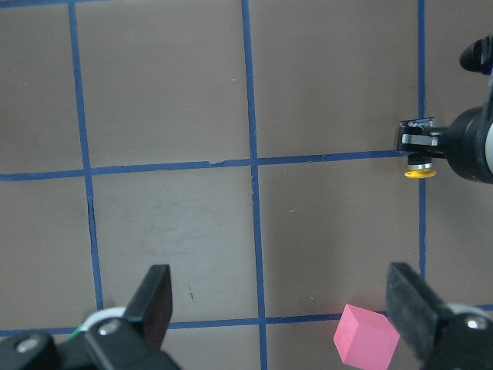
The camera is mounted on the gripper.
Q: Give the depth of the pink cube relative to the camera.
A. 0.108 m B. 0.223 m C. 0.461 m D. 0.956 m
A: C.
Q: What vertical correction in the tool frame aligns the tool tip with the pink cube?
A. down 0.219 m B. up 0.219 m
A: A.
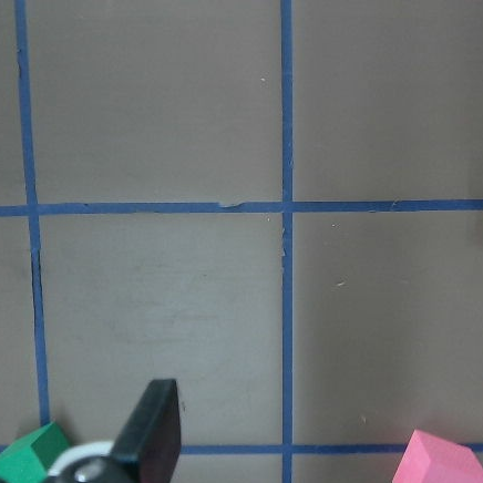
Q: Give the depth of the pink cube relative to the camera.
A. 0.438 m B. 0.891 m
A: A.
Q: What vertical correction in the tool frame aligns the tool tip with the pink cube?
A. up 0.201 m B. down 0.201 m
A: B.
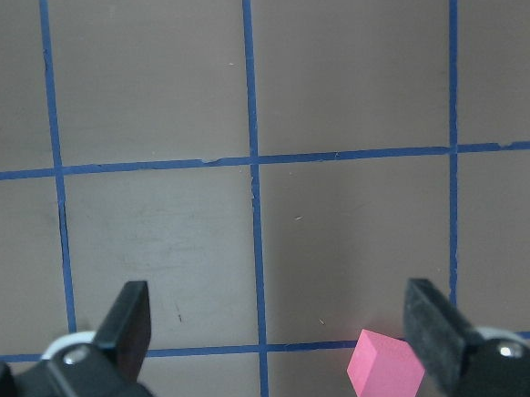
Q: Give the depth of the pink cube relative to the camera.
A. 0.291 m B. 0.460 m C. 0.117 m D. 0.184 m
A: B.
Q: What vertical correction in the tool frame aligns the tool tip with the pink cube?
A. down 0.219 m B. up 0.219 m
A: A.
